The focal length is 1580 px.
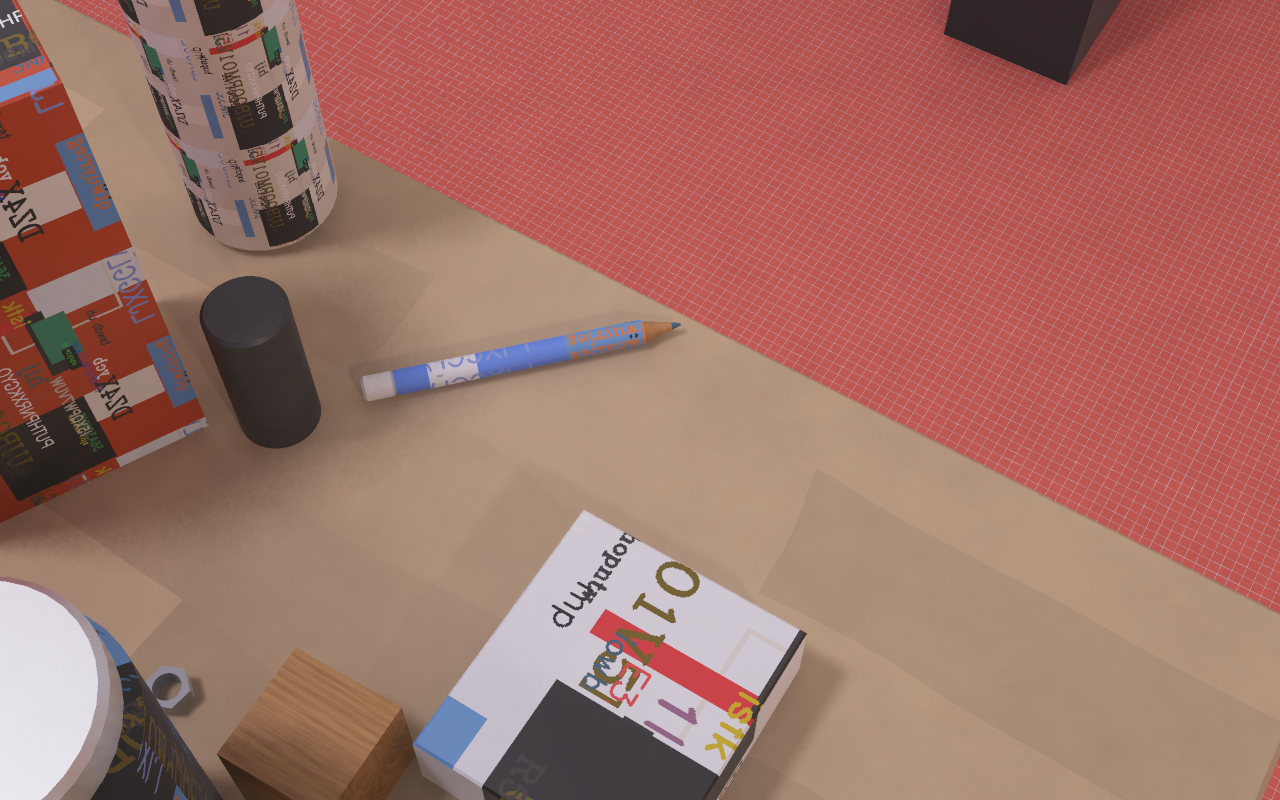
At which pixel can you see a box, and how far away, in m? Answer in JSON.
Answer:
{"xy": [612, 682], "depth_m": 0.457}

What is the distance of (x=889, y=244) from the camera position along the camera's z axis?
1.674 metres

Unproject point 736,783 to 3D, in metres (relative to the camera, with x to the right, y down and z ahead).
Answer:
(0.029, 0.114, 0.470)

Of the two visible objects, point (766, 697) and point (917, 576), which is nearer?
point (766, 697)

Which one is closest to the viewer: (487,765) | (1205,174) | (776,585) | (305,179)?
(487,765)

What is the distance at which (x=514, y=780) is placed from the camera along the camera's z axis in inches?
17.36

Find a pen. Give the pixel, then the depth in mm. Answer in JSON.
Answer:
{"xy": [511, 358], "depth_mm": 542}

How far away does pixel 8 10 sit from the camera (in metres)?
0.411

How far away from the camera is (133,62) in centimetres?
62.9

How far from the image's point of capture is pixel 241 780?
44.7 centimetres

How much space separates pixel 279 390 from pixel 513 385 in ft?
0.272

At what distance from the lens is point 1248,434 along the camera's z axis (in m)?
1.548

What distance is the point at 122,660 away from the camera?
0.363 metres

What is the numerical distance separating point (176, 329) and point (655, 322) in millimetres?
169

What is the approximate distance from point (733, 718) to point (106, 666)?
181 millimetres

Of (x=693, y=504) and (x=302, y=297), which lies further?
(x=302, y=297)

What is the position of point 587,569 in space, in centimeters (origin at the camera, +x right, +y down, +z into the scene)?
(-1.6, 5.1, 47.7)

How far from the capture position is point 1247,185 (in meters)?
1.721

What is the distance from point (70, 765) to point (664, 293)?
1328 mm
